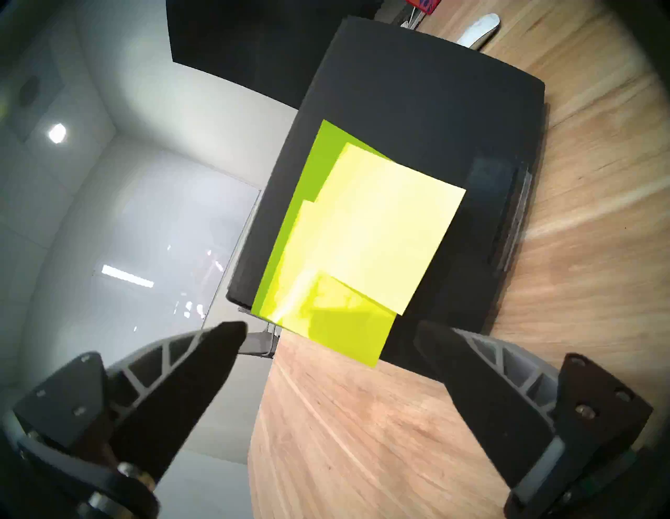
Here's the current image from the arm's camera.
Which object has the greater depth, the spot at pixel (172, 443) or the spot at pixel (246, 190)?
spot at pixel (246, 190)

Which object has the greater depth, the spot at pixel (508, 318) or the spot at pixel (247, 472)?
spot at pixel (247, 472)

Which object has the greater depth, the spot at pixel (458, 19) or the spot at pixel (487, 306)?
spot at pixel (458, 19)

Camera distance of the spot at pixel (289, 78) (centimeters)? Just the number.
130.2

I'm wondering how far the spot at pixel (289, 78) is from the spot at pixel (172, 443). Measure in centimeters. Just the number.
163.0

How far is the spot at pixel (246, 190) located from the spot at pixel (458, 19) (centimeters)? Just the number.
272.6

